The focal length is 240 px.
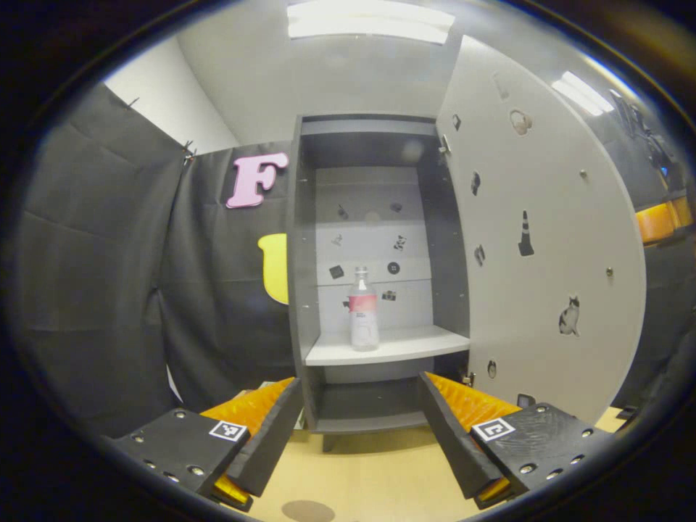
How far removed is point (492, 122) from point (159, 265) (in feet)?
4.32

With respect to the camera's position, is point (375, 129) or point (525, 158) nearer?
point (525, 158)

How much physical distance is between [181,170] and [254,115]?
1560 mm

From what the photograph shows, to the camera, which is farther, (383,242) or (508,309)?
(383,242)

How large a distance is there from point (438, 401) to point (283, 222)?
97.2 cm

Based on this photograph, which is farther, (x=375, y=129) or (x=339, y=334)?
(x=339, y=334)

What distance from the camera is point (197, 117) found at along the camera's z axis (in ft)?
4.50

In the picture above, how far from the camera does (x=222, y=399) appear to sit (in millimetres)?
813

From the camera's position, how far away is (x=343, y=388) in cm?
63.9

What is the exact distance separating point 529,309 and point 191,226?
1.24 meters

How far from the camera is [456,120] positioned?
0.39 meters

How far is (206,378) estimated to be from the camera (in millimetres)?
803

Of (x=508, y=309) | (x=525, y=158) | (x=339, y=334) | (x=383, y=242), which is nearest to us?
(x=525, y=158)

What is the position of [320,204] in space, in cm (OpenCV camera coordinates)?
(-9.8, -22.7, 80.0)

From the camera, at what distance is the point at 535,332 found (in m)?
0.23

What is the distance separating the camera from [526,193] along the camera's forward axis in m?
0.24

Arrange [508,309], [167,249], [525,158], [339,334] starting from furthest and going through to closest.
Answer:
[167,249] > [339,334] > [508,309] > [525,158]

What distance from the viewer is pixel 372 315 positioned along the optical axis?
0.50 meters

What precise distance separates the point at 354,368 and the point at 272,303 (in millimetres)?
434

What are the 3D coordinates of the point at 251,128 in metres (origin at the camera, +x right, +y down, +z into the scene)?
(-1.165, -1.789, 2.168)

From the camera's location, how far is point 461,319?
0.52 meters

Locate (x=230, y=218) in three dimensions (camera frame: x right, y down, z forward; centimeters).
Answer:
(-54.2, -22.2, 95.8)

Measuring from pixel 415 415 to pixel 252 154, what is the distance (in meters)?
1.44
